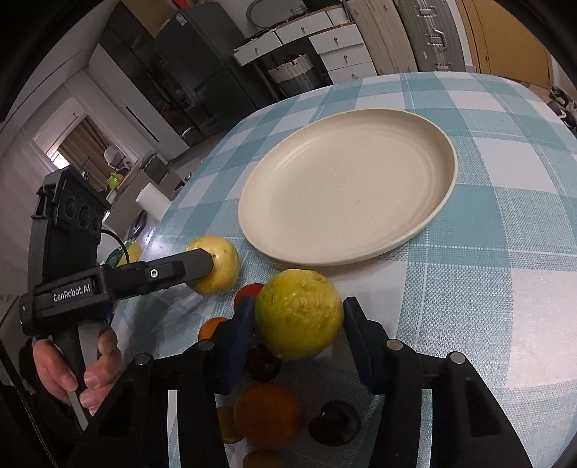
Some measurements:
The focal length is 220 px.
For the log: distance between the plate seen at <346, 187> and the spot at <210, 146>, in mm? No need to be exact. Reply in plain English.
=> It's about 2742 millimetres.
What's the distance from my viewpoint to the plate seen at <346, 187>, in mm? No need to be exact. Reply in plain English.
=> That's 193 millimetres.
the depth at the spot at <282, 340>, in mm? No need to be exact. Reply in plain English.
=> Roughly 98 millimetres from the viewpoint.
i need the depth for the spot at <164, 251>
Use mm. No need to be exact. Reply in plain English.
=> The camera is 302 millimetres from the spot at <164, 251>.
